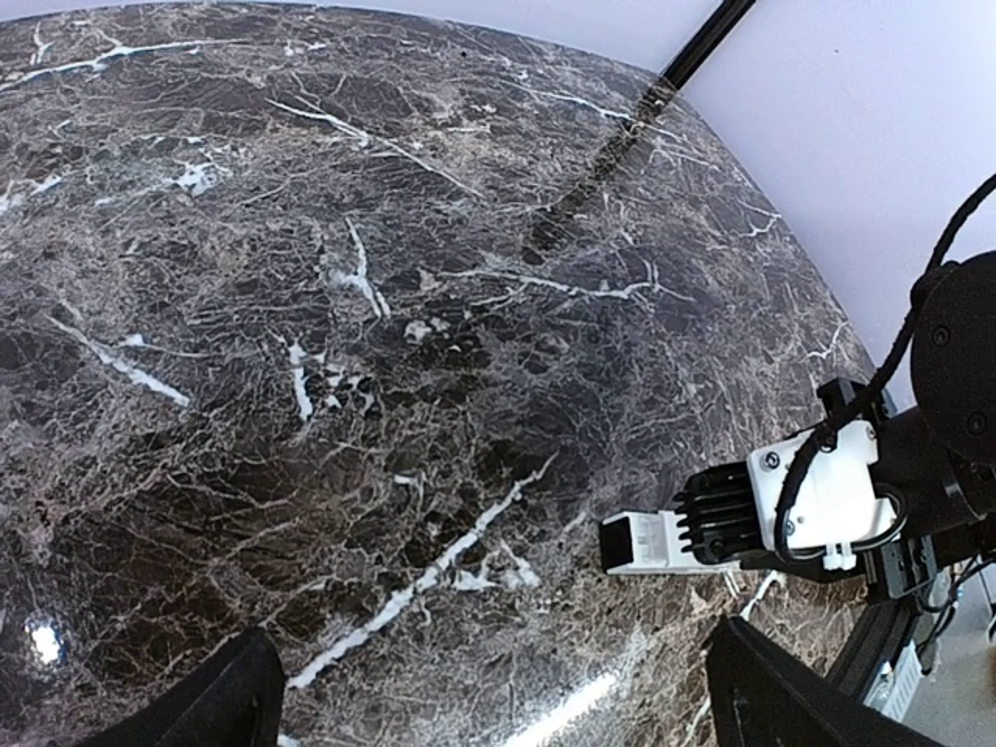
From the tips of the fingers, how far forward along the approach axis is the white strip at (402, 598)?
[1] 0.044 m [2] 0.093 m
[2]
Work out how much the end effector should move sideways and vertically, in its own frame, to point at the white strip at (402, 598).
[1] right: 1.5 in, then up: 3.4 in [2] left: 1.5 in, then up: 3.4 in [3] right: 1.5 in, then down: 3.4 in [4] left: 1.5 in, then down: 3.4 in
[4]
